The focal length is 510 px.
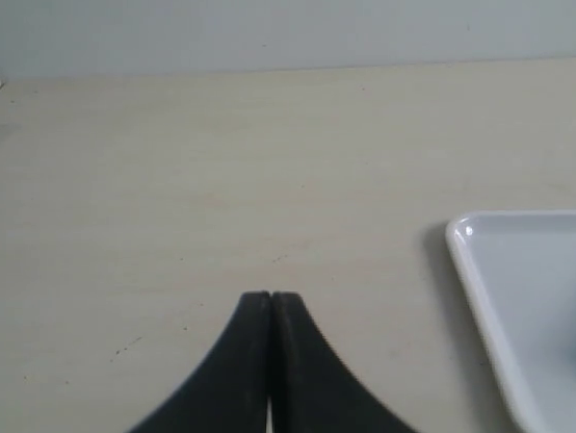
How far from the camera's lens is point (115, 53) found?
628mm

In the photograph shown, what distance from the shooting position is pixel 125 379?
306 millimetres

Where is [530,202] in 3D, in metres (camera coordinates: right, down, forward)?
(0.197, -0.012, 0.427)

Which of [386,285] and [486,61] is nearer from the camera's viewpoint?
[386,285]

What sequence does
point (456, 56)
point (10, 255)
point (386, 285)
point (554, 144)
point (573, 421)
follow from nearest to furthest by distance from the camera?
point (573, 421) < point (386, 285) < point (10, 255) < point (554, 144) < point (456, 56)

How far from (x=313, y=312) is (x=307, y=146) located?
0.214m

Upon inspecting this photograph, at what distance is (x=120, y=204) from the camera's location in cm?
43.9

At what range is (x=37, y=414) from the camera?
28.9 cm

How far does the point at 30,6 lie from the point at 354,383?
0.653 meters

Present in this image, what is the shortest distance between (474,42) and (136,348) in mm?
546

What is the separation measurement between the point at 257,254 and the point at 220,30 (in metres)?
0.347

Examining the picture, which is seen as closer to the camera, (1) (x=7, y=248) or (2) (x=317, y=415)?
(2) (x=317, y=415)

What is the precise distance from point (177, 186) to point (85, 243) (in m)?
0.095

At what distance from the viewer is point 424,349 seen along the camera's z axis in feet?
1.043

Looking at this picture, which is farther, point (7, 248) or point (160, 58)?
point (160, 58)

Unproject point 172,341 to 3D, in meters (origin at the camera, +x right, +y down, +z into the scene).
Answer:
(-0.073, 0.079, 0.325)

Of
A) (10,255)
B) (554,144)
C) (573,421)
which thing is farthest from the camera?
(554,144)

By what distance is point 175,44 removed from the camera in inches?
24.53

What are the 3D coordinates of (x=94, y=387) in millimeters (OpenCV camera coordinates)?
(-113, 100, 302)

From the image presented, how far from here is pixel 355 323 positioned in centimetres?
33.4

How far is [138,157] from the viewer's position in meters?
0.498

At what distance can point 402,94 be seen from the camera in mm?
591
